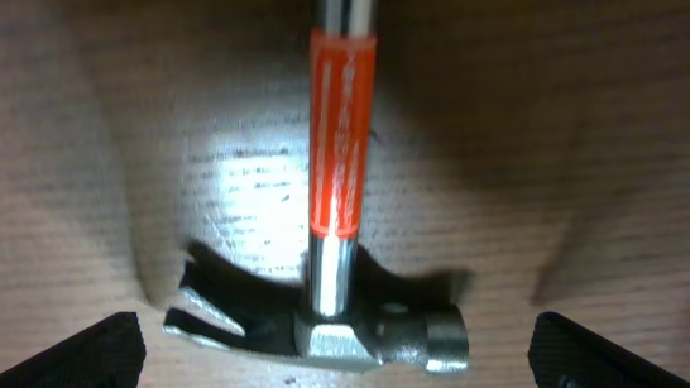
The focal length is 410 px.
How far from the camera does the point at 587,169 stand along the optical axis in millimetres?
84

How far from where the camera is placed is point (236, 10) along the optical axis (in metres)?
0.067

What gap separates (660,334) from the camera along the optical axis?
0.364 ft

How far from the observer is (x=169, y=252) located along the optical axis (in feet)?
0.307

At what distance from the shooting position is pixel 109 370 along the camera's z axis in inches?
3.14

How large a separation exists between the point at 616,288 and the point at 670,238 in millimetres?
17

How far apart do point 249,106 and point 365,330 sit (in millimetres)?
53

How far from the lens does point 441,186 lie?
85 millimetres

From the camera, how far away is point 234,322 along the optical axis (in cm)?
9.8

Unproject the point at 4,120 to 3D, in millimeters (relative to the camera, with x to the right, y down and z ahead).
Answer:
(-65, -14, 76)

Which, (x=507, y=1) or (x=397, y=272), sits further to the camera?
(x=397, y=272)

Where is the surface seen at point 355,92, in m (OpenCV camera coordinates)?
(0.002, -0.015, 0.062)

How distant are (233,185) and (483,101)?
0.169 feet

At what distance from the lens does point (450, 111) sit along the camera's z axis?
0.251ft

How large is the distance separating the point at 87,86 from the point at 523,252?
0.316 feet

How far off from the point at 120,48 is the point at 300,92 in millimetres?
32

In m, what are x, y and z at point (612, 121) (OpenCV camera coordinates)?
(0.050, -0.014, 0.078)

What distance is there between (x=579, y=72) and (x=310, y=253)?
59mm

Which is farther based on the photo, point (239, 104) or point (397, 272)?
point (397, 272)

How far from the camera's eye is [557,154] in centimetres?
8.2
